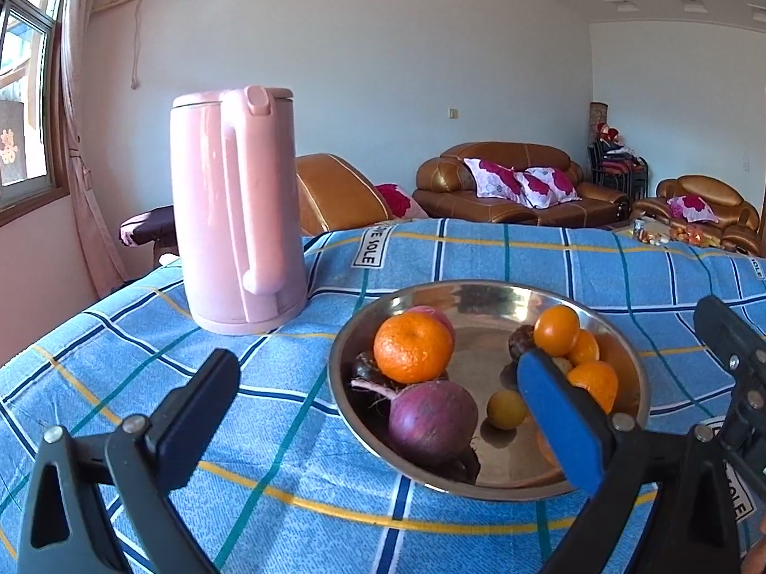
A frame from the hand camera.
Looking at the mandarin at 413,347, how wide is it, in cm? 4.8 centimeters
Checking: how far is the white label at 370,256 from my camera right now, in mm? Estimated at 385 millimeters.
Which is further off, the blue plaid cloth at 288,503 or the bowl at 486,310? I'd go with the bowl.
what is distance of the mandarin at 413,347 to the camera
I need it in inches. The mandarin at 413,347 sits about 7.5 inches away.
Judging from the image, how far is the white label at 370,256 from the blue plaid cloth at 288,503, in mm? 281 millimeters
